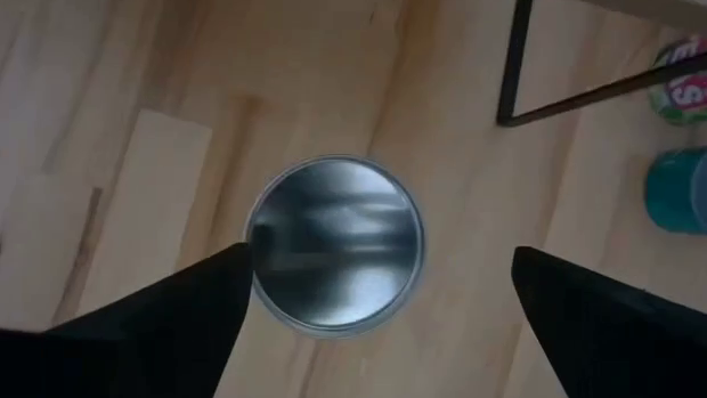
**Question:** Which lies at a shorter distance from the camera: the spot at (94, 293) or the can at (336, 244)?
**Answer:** Looks like the can at (336, 244).

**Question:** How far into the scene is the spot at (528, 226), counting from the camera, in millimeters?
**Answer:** Roughly 252mm.

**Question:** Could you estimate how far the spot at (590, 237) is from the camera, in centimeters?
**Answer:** 26.0cm from the camera.

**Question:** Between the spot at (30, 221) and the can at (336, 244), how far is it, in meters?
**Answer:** 0.189m or so.

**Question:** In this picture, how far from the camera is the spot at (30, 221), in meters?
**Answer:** I'd estimate 0.206m.

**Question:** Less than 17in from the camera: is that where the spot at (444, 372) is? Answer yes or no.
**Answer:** yes

